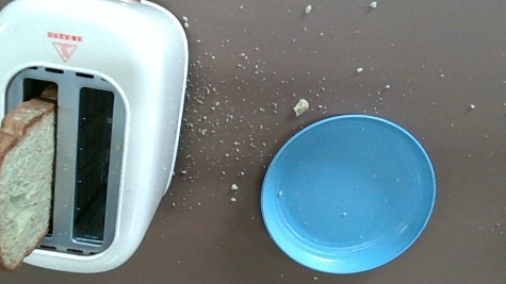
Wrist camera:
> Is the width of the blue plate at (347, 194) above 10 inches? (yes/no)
No
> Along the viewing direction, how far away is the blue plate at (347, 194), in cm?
I'd estimate 48.6 centimeters.
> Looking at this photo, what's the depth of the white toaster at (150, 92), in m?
Its depth is about 0.299 meters.
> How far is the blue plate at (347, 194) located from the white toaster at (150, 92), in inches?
Just about 11.3 inches.
